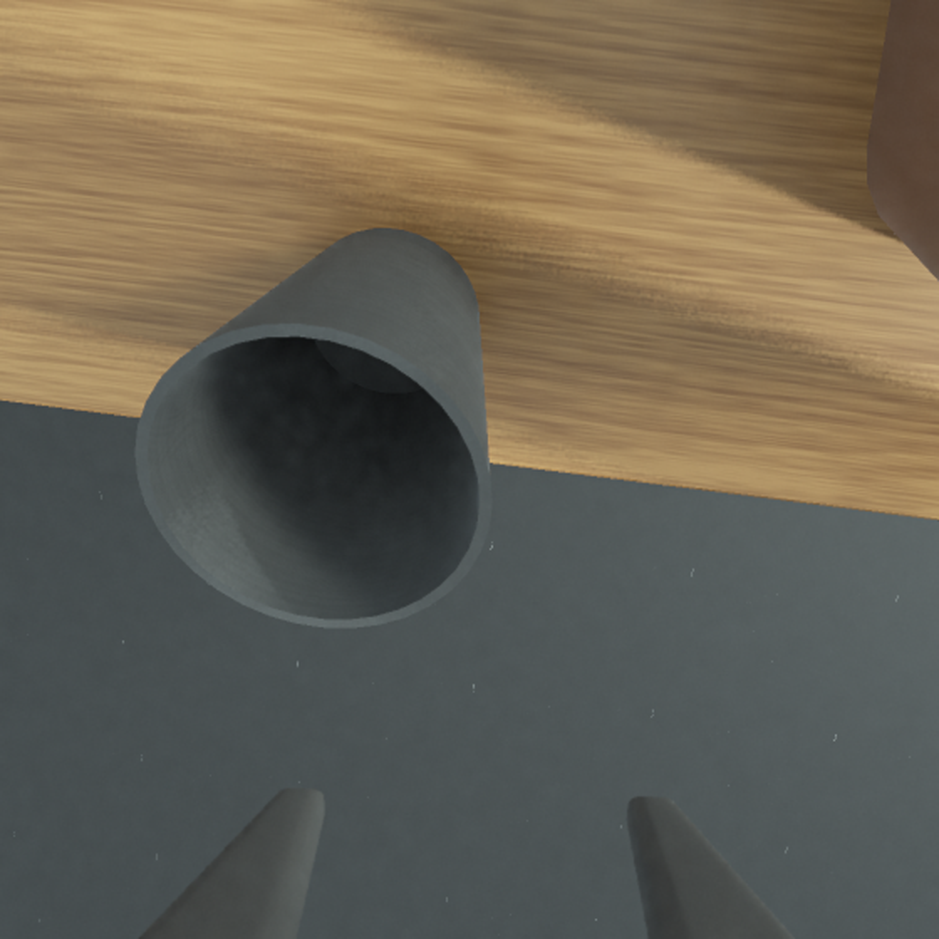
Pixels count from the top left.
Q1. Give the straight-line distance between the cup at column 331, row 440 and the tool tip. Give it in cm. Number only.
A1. 18.7

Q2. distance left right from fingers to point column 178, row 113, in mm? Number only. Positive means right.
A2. -95

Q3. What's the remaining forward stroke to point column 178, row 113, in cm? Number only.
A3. 20.2

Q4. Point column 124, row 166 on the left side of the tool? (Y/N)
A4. Y

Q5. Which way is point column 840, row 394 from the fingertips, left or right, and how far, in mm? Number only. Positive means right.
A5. 121

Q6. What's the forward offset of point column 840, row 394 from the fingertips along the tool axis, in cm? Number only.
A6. 20.1

